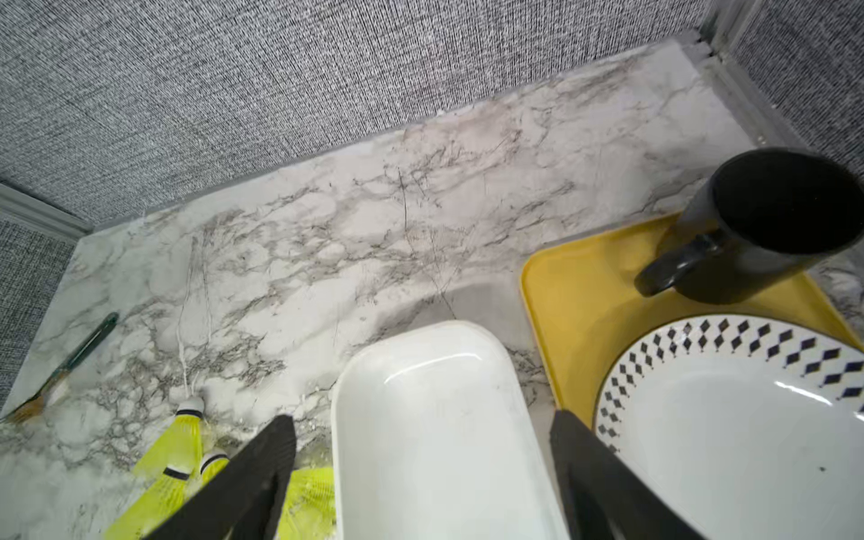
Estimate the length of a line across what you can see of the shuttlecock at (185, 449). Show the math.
Physical size ~ 5.4 cm
Edge pixels: (163, 433), (200, 460)
Size in the image = sqrt((200 - 163)**2 + (460 - 433)**2) = 46 px
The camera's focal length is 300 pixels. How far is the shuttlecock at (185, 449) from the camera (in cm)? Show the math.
Depth = focal length * physical size / size in the image = 300 * 5.4 / 46 = 35.2 cm
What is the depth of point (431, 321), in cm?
34.7
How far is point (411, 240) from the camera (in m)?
0.40
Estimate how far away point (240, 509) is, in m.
0.07
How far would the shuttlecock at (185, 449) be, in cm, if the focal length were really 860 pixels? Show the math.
Depth = focal length * physical size / size in the image = 860 * 5.4 / 46 = 101.0 cm
